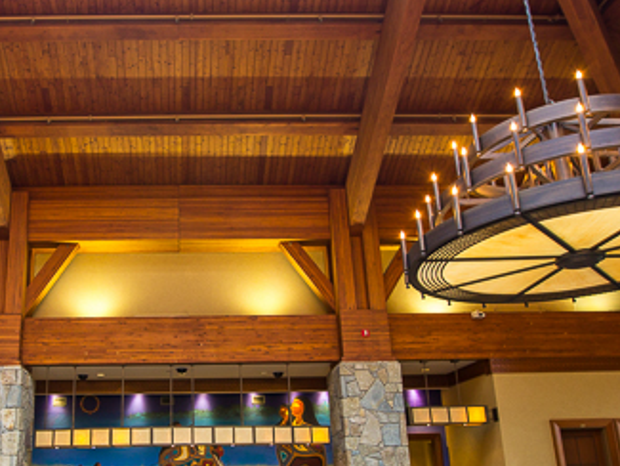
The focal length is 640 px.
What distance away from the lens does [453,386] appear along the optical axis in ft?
50.5

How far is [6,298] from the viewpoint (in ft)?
38.5

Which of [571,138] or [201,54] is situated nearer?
[571,138]

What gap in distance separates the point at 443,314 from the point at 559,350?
2.37m

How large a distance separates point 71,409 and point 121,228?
418cm

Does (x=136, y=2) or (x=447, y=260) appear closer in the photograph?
(x=447, y=260)

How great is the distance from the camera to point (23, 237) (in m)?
12.2

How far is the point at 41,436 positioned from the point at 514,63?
10786mm

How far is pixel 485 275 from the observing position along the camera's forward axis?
874cm

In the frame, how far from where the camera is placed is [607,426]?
1390 centimetres

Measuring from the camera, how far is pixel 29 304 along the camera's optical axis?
1190cm

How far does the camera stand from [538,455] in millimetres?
13314

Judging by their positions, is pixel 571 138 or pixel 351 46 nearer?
pixel 571 138

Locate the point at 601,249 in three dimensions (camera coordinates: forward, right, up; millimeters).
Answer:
(7778, 3059, -226)

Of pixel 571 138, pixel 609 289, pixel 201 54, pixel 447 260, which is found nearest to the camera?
pixel 571 138

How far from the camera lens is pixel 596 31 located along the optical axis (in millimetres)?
10773

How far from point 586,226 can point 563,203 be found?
4.19 feet

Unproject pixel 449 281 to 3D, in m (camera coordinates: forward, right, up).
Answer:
(8.87, 1.72, -0.67)

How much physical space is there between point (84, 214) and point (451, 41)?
757 centimetres

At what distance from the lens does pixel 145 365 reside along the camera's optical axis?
487 inches

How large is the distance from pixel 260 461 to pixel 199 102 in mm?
7742

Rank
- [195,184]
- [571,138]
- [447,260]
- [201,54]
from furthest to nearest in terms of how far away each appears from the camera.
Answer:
[195,184] > [201,54] > [447,260] > [571,138]

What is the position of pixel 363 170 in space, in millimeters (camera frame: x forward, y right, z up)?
(12511, 873, 1109)
